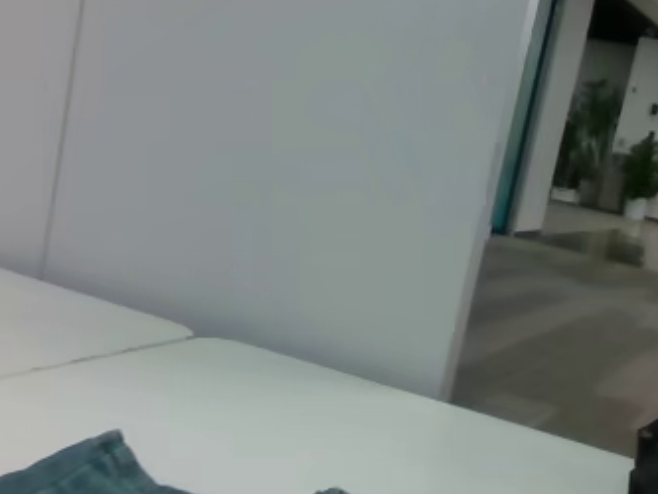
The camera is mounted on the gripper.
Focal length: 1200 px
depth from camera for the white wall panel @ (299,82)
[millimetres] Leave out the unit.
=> 992
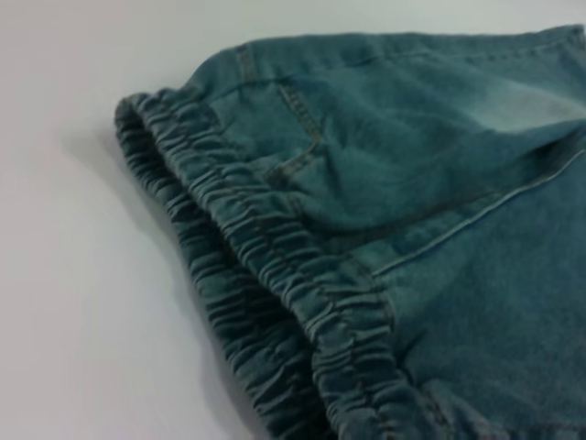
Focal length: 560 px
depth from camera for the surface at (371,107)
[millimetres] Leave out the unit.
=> 336
